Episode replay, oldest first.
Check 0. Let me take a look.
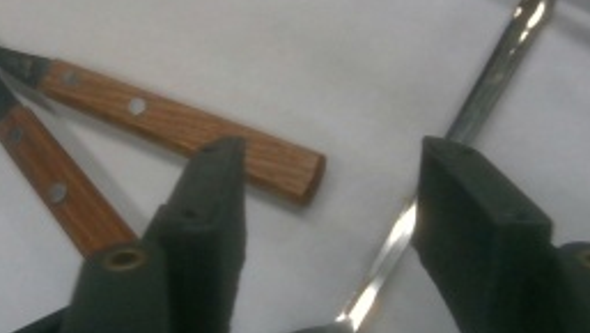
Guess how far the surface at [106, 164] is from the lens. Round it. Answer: 16 centimetres.
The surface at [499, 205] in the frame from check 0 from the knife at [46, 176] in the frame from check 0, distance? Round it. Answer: 13 centimetres.
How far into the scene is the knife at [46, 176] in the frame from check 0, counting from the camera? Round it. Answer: 15 centimetres.
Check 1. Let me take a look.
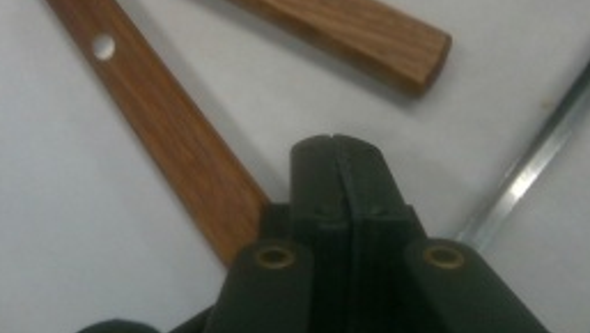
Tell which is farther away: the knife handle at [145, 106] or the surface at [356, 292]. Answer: The knife handle at [145, 106].
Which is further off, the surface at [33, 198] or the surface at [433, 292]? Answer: The surface at [33, 198].
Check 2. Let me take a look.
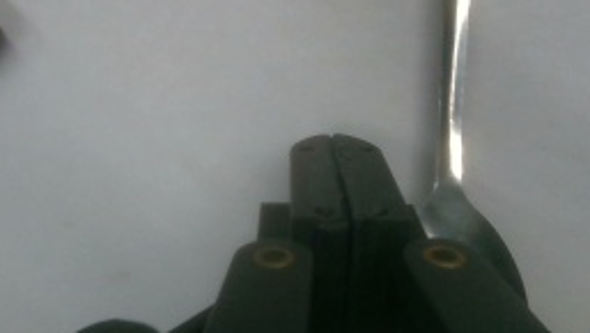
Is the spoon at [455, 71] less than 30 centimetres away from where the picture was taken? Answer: Yep.
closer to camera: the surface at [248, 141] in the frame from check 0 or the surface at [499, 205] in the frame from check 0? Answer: The surface at [499, 205] in the frame from check 0.
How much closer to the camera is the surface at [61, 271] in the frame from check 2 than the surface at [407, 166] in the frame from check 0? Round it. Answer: 4 centimetres.
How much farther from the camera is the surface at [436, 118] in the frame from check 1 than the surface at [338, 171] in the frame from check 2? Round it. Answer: 3 centimetres.
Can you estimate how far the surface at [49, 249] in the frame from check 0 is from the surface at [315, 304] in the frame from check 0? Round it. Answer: 8 centimetres.
